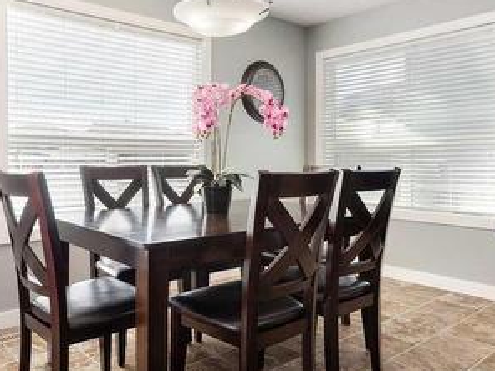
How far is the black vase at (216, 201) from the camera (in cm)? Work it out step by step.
Opposite edges: (217, 184), (217, 214)
Actual size ~ 15.5 cm
Size in pixels = 214 - 184 = 30 px
Focal length ~ 470 px
Distance from the camera = focal length * actual size / size in pixels = 470 * 15.5 / 30 = 242.8 cm
